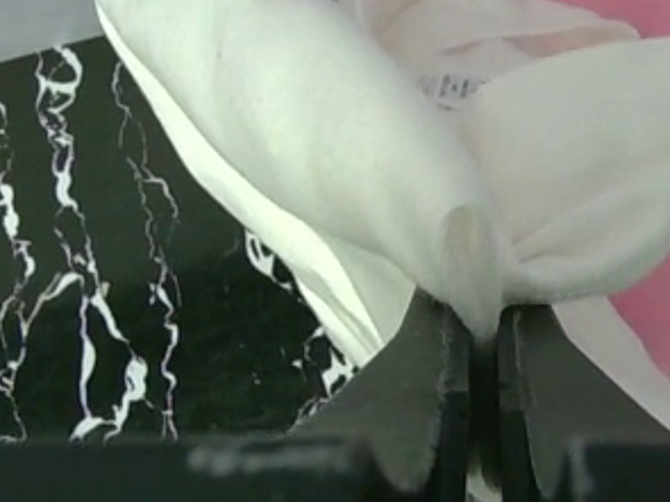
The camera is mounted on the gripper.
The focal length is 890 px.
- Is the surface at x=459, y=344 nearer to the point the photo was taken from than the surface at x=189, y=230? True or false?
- True.
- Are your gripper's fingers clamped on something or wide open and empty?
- Clamped on some fabric
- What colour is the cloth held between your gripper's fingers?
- White or off-white
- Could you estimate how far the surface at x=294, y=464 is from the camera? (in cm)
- 3.5 cm.
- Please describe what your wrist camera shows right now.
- Two dark gripper fingers are pinching a bunched piece of off-white fabric, which spreads out above them. On the left is a dark surface with white, vein-like marbled streaks, and something pink shows on the right behind the fabric.
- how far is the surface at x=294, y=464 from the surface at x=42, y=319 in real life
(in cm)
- 48.5 cm.
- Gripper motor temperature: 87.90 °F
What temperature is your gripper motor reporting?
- 87.90 °F
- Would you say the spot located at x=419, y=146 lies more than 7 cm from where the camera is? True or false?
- True.
